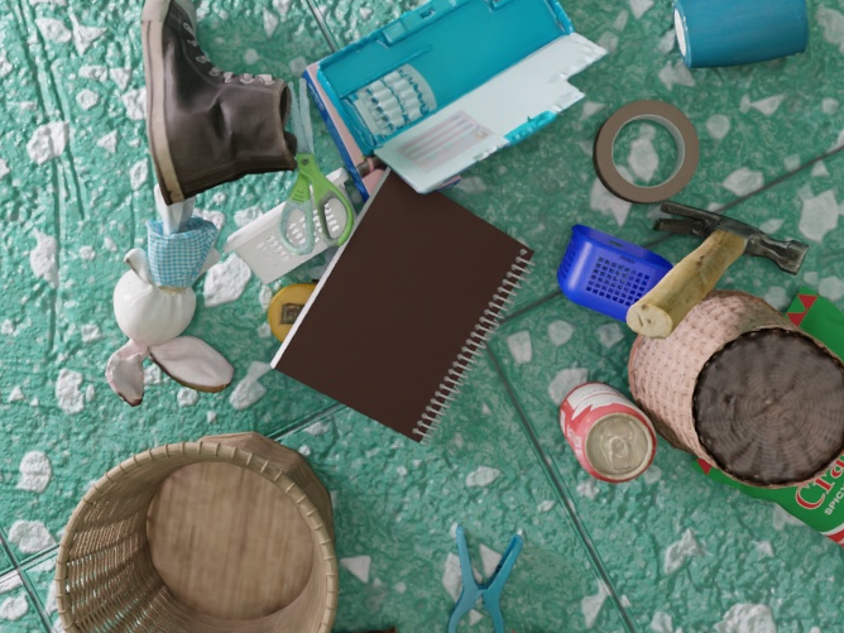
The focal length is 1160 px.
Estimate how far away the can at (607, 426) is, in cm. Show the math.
Edge pixels: (607, 384), (608, 482)
Actual size across the line of sight ~ 8.5 cm
Apparent size = sqrt((608 - 607)**2 + (482 - 384)**2) = 98 px
Distance from the camera = focal length * actual size / apparent size = 1160 * 8.5 / 98 = 100.6 cm
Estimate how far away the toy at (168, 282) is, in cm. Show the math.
Edge pixels: (159, 185), (179, 382)
Actual size across the line of sight ~ 17.9 cm
Apparent size = sqrt((179 - 159)**2 + (382 - 185)**2) = 198 px
Distance from the camera = focal length * actual size / apparent size = 1160 * 17.9 / 198 = 104.9 cm
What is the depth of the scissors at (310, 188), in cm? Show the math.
Edge pixels: (305, 80), (284, 246)
Actual size across the line of sight ~ 14.7 cm
Apparent size = sqrt((305 - 284)**2 + (246 - 80)**2) = 167 px
Distance from the camera = focal length * actual size / apparent size = 1160 * 14.7 / 167 = 102.1 cm
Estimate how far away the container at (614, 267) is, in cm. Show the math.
Edge pixels: (571, 228), (671, 268)
Actual size across the line of sight ~ 9.6 cm
Apparent size = sqrt((671 - 571)**2 + (268 - 228)**2) = 108 px
Distance from the camera = focal length * actual size / apparent size = 1160 * 9.6 / 108 = 103.1 cm
